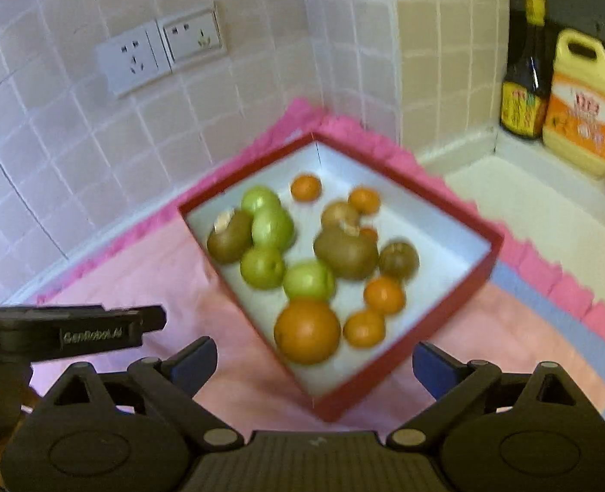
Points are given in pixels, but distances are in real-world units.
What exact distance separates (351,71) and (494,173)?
11.53 inches

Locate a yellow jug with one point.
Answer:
[587,102]

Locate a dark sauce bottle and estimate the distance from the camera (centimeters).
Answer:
(524, 85), 39.1 centimeters

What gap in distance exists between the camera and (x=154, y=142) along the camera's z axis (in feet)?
1.438

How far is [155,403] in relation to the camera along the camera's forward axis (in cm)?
6.5

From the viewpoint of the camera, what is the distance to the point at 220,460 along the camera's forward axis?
47 millimetres

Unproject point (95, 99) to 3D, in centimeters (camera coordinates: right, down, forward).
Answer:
(-28.5, -20.6, 34.9)

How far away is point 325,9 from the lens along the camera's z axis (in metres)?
0.385

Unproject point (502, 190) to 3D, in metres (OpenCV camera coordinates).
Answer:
(0.321, -0.094, 0.448)

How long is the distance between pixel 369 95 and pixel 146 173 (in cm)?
35.4

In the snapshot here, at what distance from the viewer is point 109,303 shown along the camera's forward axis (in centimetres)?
39.8

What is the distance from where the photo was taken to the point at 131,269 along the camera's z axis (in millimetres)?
430

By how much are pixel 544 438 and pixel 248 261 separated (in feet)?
1.059

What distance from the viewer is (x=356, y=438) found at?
54 mm

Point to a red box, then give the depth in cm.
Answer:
(381, 368), 24.4 cm

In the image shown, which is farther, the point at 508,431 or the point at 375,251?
the point at 375,251

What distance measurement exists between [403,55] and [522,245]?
0.269 m

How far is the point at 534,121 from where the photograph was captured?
16.54 inches

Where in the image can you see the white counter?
(552, 227)

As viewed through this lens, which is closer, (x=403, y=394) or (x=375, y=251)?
(x=403, y=394)

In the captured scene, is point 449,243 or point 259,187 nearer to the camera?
point 449,243
